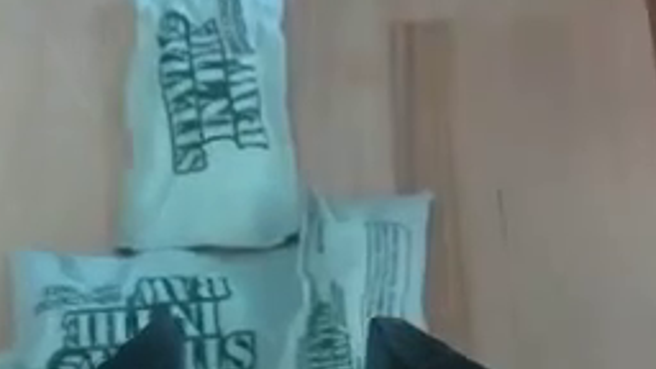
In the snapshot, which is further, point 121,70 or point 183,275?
point 121,70

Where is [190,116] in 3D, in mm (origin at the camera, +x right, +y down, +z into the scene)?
(-24, -12, 143)

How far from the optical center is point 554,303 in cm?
13.5

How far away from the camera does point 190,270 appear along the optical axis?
13.4 centimetres

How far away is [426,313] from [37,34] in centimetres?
9.1

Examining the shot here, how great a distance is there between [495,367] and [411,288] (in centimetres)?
1.8

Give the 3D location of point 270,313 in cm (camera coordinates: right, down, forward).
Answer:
(-0.9, 2.0, 13.0)

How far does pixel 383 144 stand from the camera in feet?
0.479

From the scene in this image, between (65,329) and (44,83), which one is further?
(44,83)

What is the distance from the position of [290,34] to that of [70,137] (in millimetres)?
45

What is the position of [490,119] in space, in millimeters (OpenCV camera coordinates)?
(27, -11, 147)

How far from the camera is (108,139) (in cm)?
14.9

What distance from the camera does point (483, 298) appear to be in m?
0.136

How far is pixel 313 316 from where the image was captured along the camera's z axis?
124 millimetres

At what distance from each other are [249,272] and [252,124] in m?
0.027

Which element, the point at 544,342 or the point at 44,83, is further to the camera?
the point at 44,83

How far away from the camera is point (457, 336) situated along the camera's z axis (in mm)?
134

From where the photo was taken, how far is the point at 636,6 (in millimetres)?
153

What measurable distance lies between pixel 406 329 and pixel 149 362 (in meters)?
0.033

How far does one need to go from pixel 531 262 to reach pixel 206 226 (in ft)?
0.171

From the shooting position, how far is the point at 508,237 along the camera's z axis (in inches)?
5.48
